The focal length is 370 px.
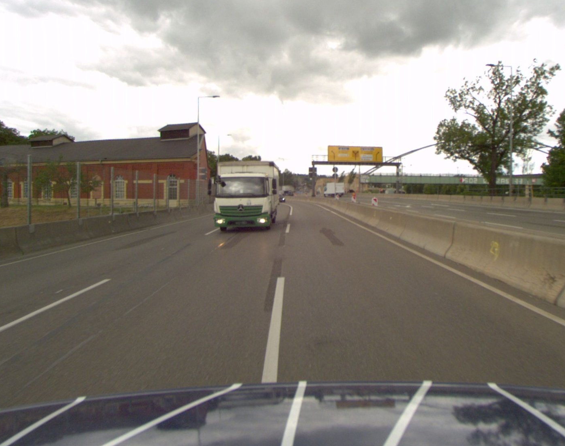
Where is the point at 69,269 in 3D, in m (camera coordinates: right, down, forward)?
(-5.06, 1.09, 9.21)

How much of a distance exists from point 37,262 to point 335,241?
8.61m

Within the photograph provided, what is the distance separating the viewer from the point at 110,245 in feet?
44.8

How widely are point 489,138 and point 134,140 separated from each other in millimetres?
42488

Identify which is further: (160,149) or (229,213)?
(160,149)

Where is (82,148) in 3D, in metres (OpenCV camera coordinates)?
(-24.72, -9.35, 46.77)

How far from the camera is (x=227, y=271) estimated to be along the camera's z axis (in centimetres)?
835

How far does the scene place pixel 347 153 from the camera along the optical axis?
5689 centimetres

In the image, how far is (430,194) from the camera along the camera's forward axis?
4530cm

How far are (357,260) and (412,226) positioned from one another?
293 cm

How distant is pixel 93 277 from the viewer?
27.2 feet

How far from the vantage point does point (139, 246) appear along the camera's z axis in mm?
13098

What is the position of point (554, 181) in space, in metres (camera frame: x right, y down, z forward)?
(21.52, -3.30, 27.84)

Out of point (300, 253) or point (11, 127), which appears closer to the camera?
point (300, 253)

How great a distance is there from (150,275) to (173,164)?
31.0 metres

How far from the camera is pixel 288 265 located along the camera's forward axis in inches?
341

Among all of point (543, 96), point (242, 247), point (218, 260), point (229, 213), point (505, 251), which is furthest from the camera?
point (543, 96)

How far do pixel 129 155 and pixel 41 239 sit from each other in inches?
1191

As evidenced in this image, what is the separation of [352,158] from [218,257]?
49822 mm

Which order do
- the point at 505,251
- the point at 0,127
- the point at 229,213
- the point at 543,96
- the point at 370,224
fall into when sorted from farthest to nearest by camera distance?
the point at 0,127, the point at 543,96, the point at 370,224, the point at 229,213, the point at 505,251

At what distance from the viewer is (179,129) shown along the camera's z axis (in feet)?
142

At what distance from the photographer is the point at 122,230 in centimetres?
1706

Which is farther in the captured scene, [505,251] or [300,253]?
[300,253]
